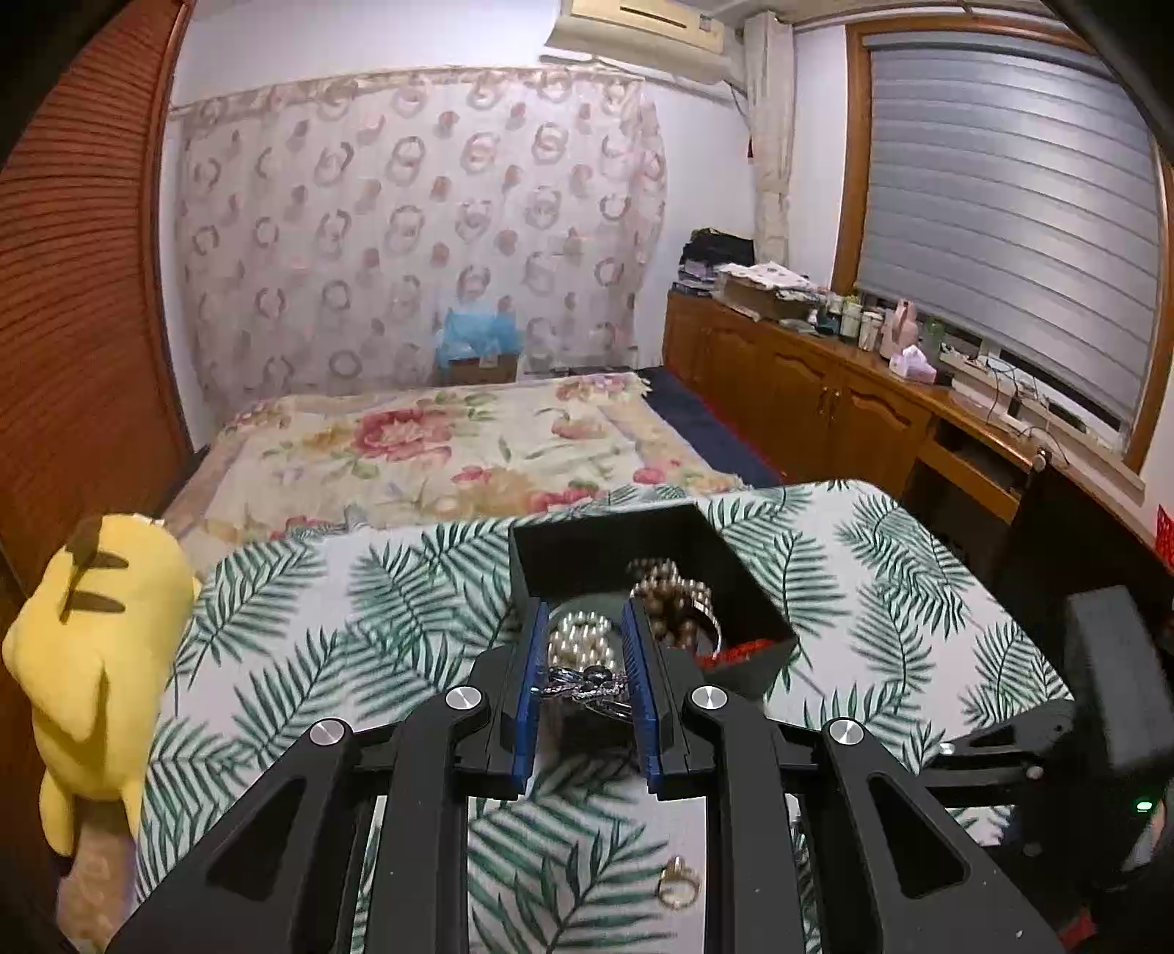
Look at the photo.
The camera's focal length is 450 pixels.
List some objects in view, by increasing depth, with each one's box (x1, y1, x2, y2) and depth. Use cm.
white pearl necklace: [547, 611, 616, 672], 24.3 cm
black box: [509, 503, 798, 700], 28.8 cm
wooden cabinet: [825, 368, 931, 497], 122.0 cm
pink bottle: [879, 299, 918, 360], 124.9 cm
wooden cabinet: [759, 332, 837, 482], 150.5 cm
cardboard box: [713, 274, 812, 321], 172.3 cm
cardboard box: [434, 354, 519, 387], 186.7 cm
wooden cabinet: [696, 315, 759, 441], 186.9 cm
blue plastic bag: [436, 310, 522, 368], 189.7 cm
wooden cabinet: [663, 297, 712, 388], 213.5 cm

